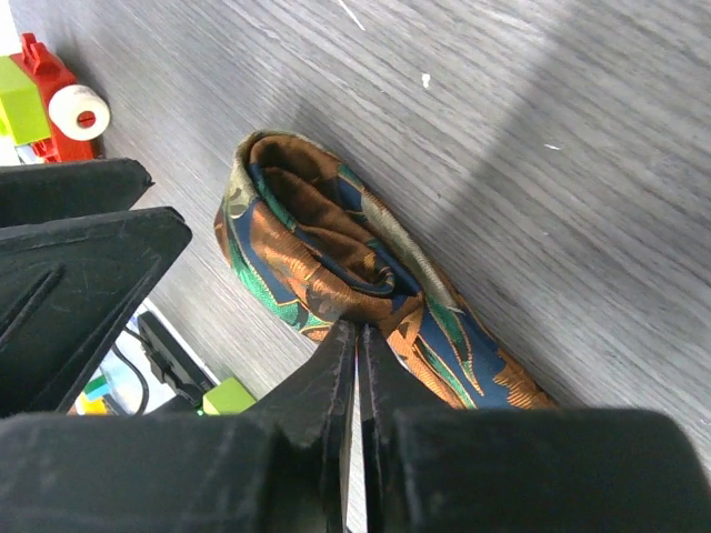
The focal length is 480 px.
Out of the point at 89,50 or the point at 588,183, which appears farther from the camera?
the point at 89,50

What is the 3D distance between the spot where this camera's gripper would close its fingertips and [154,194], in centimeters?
18.4

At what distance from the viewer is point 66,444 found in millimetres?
33

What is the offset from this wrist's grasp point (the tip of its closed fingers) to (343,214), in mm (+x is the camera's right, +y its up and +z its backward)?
(-4, 36, 0)

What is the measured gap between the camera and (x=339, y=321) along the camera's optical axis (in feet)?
0.459

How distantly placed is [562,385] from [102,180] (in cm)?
17.9

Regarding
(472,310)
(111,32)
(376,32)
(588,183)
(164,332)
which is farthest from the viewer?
(164,332)

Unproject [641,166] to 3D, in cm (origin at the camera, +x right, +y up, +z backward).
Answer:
(5.8, 2.0, -9.6)

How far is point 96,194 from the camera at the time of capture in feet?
0.618

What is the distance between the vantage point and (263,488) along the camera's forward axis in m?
0.034

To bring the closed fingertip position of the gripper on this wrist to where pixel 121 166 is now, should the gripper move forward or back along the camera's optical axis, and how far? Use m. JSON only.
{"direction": "forward", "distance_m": 0.041}

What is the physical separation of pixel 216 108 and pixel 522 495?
0.194 metres

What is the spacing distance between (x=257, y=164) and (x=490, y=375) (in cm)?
9.3

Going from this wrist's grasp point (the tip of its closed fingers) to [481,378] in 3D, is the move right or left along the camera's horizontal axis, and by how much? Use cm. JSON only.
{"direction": "right", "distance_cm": 3.7}

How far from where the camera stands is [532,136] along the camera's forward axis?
0.110 meters

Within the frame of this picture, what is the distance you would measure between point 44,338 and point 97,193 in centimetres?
7.3

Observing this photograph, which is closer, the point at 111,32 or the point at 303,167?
the point at 303,167

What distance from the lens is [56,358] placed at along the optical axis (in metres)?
0.139

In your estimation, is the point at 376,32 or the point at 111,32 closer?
the point at 376,32

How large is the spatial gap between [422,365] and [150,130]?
0.184m

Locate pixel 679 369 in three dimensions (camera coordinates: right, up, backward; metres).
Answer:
(0.076, -0.024, -0.110)

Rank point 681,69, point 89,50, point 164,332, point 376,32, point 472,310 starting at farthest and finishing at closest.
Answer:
point 164,332 → point 89,50 → point 472,310 → point 376,32 → point 681,69

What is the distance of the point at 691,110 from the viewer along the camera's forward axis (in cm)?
8.6

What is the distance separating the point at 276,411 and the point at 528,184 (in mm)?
79

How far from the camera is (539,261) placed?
123 millimetres

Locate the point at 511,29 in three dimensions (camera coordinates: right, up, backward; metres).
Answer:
(0.034, 0.051, -0.102)

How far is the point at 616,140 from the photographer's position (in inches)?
3.84
